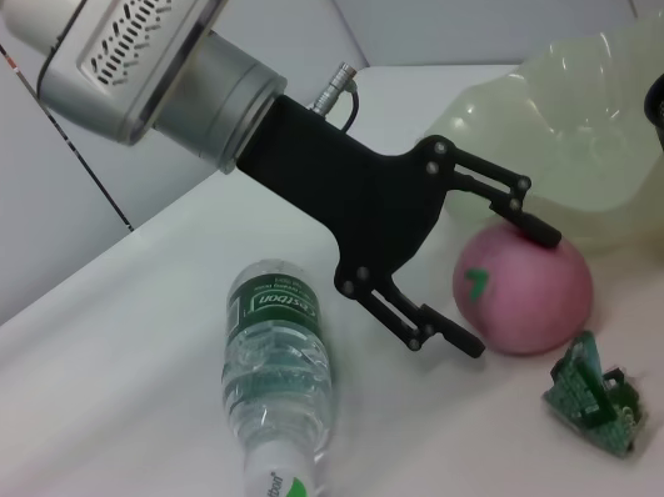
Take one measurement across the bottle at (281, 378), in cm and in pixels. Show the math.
Physical size ≈ 5.7 cm
Opposite edges: (223, 378), (330, 378)
Size in the image = 330 - 223 = 107 px
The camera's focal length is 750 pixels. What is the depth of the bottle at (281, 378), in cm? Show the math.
Depth = focal length * physical size / size in the image = 750 * 5.7 / 107 = 40.0 cm
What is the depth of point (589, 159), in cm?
50.1
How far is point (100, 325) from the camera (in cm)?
68.8
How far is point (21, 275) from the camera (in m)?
0.86
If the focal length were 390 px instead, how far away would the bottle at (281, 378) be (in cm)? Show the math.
Depth = focal length * physical size / size in the image = 390 * 5.7 / 107 = 20.8 cm
